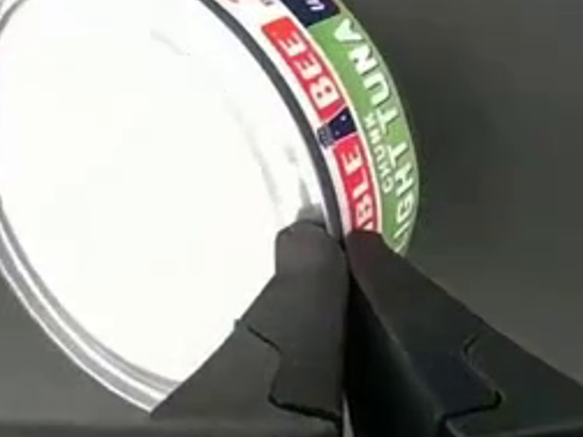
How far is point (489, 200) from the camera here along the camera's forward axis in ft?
0.592

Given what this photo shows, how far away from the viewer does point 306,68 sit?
103 mm

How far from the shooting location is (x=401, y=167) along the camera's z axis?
4.60 inches

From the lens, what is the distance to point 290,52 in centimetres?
10.2

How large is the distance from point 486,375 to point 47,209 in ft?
0.290

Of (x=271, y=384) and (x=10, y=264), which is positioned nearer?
(x=271, y=384)

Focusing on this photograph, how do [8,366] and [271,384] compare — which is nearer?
[271,384]

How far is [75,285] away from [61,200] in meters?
0.016

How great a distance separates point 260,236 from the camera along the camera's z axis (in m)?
0.113

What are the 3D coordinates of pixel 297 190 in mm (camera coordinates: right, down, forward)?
(1, -4, 105)

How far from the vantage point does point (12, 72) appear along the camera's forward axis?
0.121 m

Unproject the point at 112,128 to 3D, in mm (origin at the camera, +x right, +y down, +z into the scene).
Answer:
(-29, -14, 118)

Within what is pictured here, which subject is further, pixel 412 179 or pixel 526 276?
pixel 526 276

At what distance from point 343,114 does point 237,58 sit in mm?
17

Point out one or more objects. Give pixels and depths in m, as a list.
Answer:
- tin (146, 163): 0.117 m

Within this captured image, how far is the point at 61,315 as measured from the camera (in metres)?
0.138

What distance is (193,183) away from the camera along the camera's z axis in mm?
115
